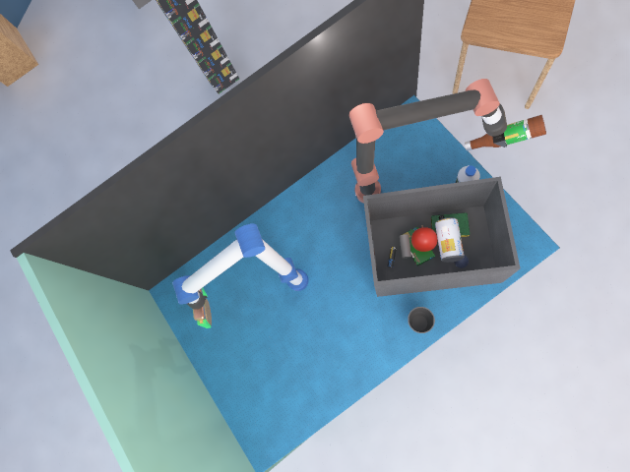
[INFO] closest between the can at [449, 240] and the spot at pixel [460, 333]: the can at [449, 240]
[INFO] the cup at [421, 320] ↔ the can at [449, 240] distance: 0.26 meters
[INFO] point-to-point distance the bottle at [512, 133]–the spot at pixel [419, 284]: 0.54 meters
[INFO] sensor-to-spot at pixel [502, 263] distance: 1.37 meters
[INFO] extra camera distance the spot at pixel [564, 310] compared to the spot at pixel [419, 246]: 0.80 meters
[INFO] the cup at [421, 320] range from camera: 1.45 meters
